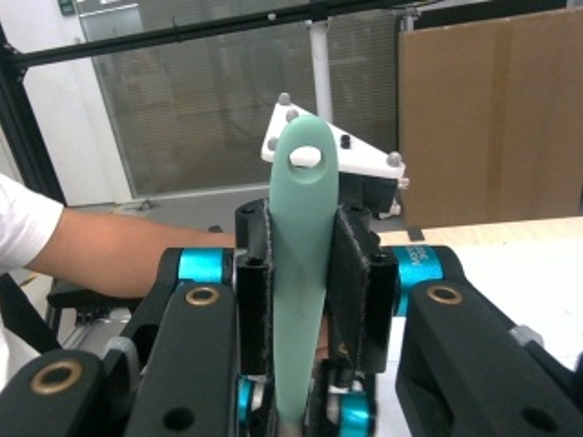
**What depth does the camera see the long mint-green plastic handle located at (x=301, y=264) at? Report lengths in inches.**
4.0

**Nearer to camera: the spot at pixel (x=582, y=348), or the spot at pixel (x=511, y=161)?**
spot at pixel (x=582, y=348)

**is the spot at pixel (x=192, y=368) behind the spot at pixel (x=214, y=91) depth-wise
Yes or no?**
No

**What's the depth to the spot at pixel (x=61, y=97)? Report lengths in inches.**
95.9

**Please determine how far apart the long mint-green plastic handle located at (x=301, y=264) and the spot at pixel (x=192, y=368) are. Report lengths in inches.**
2.2

